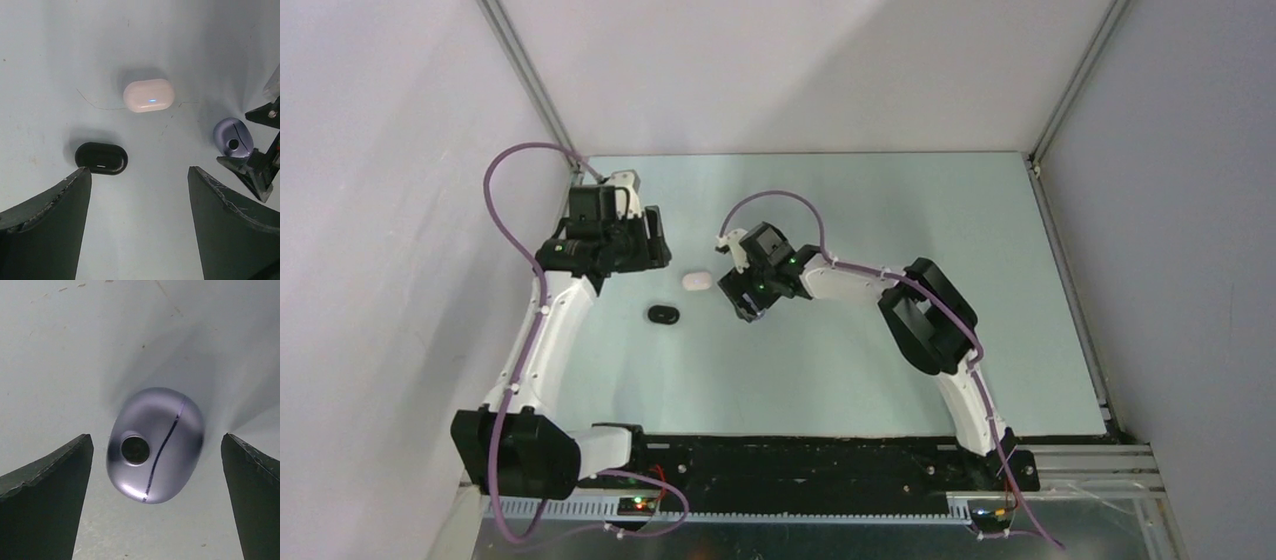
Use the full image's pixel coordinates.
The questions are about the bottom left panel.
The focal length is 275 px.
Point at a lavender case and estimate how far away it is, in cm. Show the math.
Location: (155, 444)
Edges: (133, 498), (177, 391)
Span in pixels = √((177 − 133)² + (498 − 391)²) = 116 px
Real span ≈ 6.1 cm
Distance from the camera = focal length × real span / span in pixels = 275 × 6.1 / 116 = 14.5 cm
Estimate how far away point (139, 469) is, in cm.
13.6
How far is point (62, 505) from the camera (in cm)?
10.3
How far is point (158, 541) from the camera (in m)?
0.17
